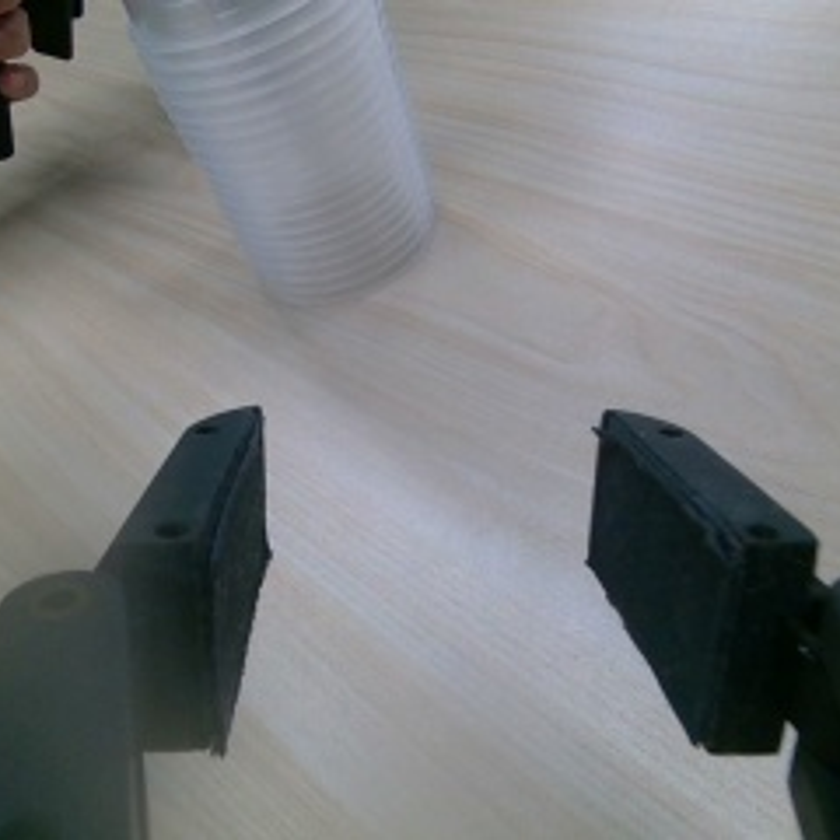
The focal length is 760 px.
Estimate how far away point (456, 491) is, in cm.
19.7
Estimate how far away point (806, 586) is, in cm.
7.0
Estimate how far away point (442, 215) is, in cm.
26.6
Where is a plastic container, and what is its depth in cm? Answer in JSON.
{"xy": [274, 75], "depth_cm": 19.7}
